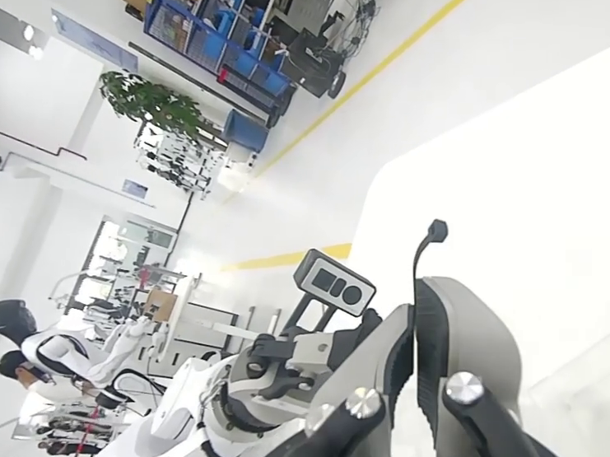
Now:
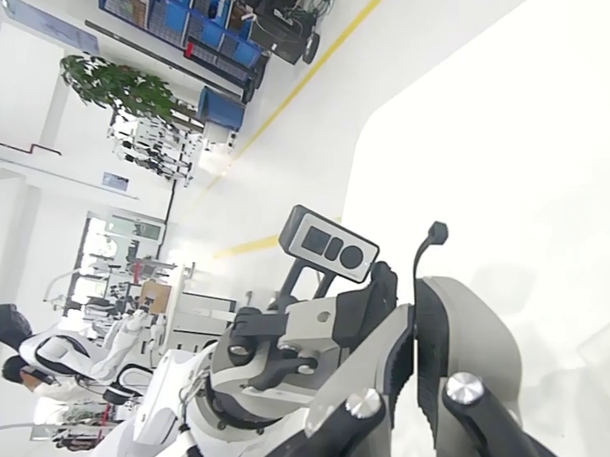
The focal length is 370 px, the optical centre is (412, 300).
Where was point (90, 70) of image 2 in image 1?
[127, 86]
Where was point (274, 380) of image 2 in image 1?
[279, 392]
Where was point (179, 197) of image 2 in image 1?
[195, 209]
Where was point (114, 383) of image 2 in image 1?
[109, 387]
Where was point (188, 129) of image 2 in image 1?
[212, 146]
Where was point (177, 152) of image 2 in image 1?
[198, 166]
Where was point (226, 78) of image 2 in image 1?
[254, 104]
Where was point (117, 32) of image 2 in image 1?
[157, 54]
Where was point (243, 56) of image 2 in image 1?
[272, 85]
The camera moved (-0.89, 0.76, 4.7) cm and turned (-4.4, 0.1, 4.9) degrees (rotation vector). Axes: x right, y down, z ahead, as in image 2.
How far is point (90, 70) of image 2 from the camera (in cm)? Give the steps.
In image 1: (127, 86)
Lens distortion: small
Without the rotation = (127, 86) rotated by (4.4, -0.1, -4.9) degrees = (93, 73)
Shift in x = 93 − 90 = 3 px, too small to triangulate
Depth ≈ 406.9 cm
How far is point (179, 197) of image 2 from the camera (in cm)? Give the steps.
In image 1: (195, 209)
Lens distortion: small
Without the rotation = (195, 209) rotated by (4.4, -0.1, -4.9) degrees = (181, 198)
Shift in x = 181 − 179 = 2 px, too small to triangulate
Depth ≈ 534.5 cm
